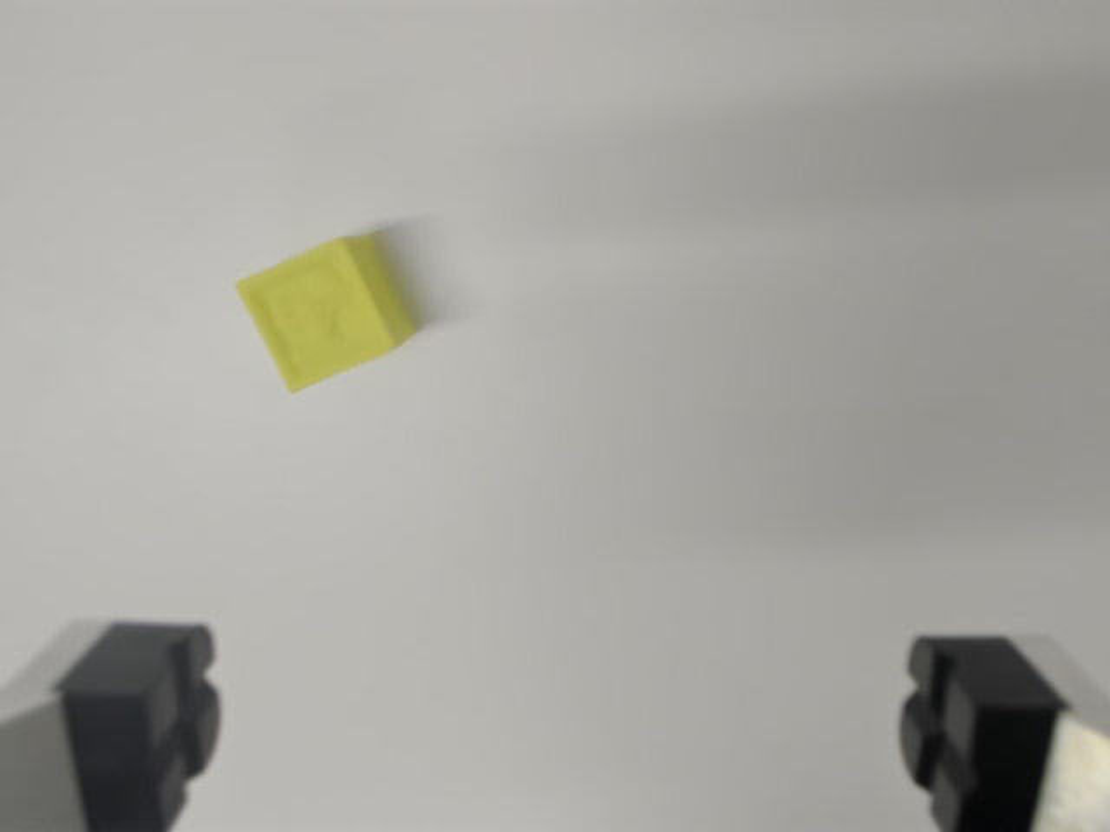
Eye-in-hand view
Q: What would you say the width of the yellow cube located at <325, 311> is? Use centimeters. Use a full sentence.
A: The true width of the yellow cube located at <325, 311> is 7.1 cm.
Q: What's the camera depth reading for the white table located at <729, 451>? Use centimeters. Use a full sentence.
A: From the viewpoint of this photo, the white table located at <729, 451> is 45.4 cm away.
